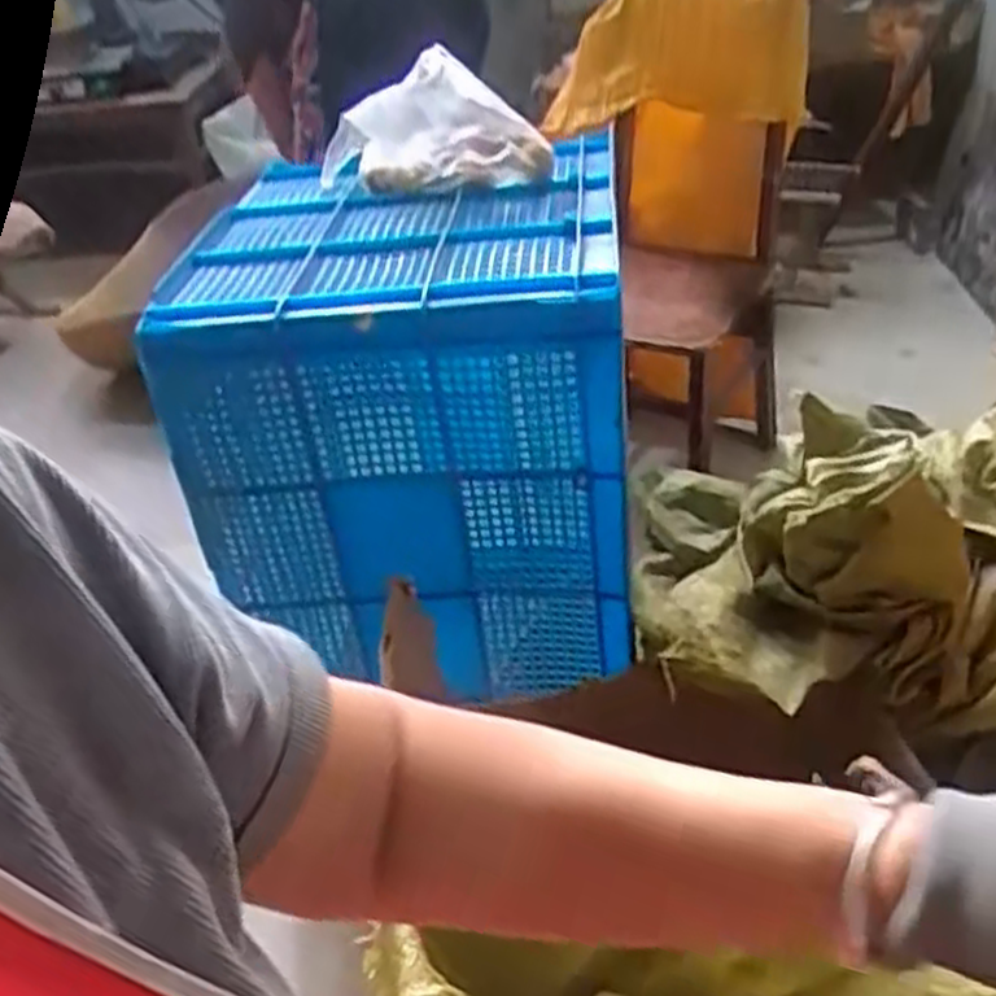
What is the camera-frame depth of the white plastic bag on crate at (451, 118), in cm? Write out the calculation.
Edges: (324, 156), (554, 156)
Real span parallel to the image plane ≈ 28.0 cm
Apparent span = 554 - 324 = 230 px
Focal length ≈ 1010 px
Depth = focal length · real span / apparent span = 1010 · 28.0 / 230 = 123.0 cm
